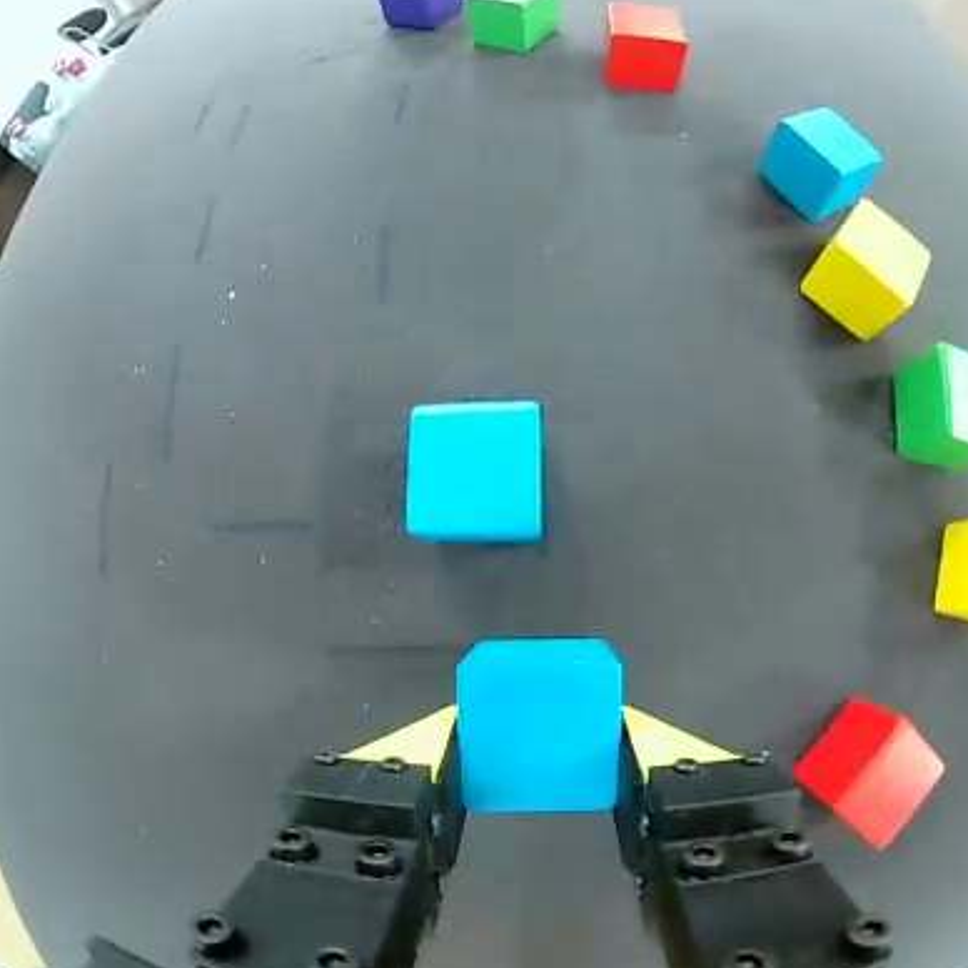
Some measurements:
- Were the yellow cube at x=866, y=278 and the blue cube at x=472, y=490 swapped, would the camera then see the yellow cube at x=866, y=278 to the right or left of the blue cube at x=472, y=490?
- Left.
- Reading the picture as a north-up map, is the blue cube at x=472, y=490 further south than the yellow cube at x=866, y=278?
- Yes.
- With the gripper at the image centre, which of its sides is more likely to bump the yellow cube at x=866, y=278, left or right?
- Right.
- From the camera's view, which side of the green cube at x=949, y=390 faces away from the blue cube at x=472, y=490, left or right, so a sideways reach there won't hit the blue cube at x=472, y=490?
- Right.
- Which way should the camera pan to push the red cube at x=871, y=767 out of the frame as quickly as possible: left or right?
- Left.
